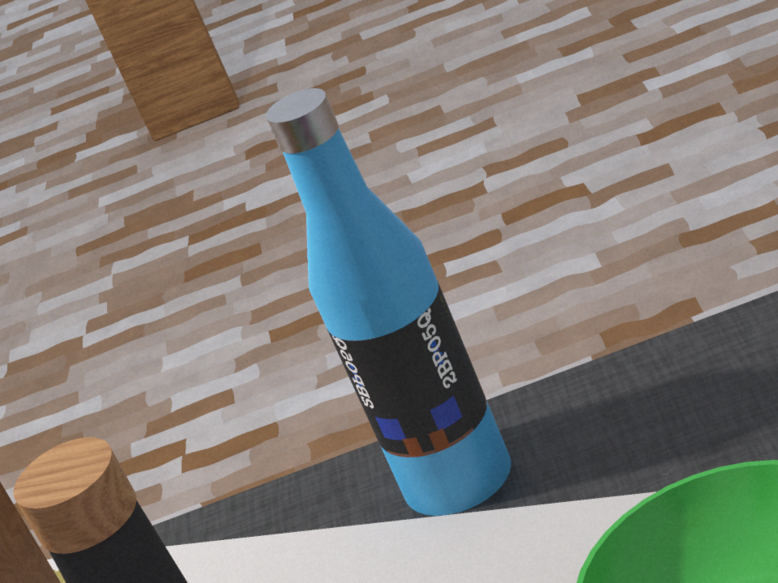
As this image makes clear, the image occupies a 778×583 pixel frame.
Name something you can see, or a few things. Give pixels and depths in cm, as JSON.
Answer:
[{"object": "bottle", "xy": [389, 321], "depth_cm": 86.9}]

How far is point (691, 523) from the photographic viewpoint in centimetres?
82.5

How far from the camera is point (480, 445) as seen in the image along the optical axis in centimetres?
92.0

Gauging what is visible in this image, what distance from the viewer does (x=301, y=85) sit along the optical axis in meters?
3.551

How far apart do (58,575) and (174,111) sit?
8.640 feet

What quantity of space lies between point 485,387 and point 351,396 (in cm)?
21.2

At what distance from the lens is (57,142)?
3759 mm

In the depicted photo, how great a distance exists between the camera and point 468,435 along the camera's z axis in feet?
2.993

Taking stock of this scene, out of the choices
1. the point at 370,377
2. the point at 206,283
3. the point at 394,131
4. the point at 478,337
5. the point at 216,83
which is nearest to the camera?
the point at 370,377

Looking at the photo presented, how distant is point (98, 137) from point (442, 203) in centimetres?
104.0

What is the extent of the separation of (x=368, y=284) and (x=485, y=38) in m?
2.614

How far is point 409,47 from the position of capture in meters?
3.516

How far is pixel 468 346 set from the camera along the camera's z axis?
255.5cm

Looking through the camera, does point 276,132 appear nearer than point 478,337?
Yes

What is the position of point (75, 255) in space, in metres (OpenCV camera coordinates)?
(-0.568, -0.065, 3.271)

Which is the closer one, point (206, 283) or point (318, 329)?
point (318, 329)

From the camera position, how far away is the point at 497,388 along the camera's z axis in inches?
96.27

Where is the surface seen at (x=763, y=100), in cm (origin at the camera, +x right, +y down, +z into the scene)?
(58.9, -30.0, 284.2)
